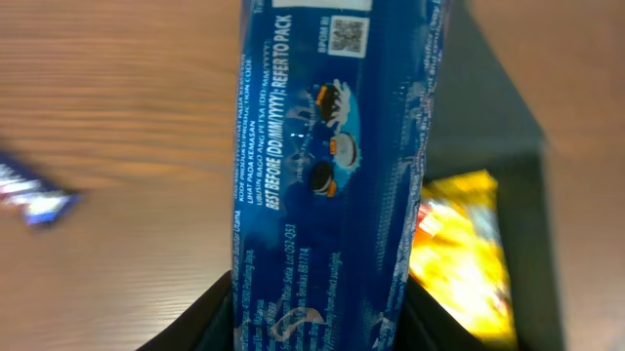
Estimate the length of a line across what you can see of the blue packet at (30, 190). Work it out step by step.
Actual size ≈ 3.4 cm
Opposite edges: (19, 211), (39, 176)
Size in the image = √((39 - 19)² + (211 - 176)²) = 40 px
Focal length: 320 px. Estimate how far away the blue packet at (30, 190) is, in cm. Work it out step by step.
Depth = focal length · actual size / size in the image = 320 · 3.4 / 40 = 27.2 cm
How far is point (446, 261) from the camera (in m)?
0.253
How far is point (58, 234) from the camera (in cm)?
27.4
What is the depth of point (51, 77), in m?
0.288
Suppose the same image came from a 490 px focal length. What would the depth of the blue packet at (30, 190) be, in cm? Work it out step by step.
Depth = focal length · actual size / size in the image = 490 · 3.4 / 40 = 41.6 cm
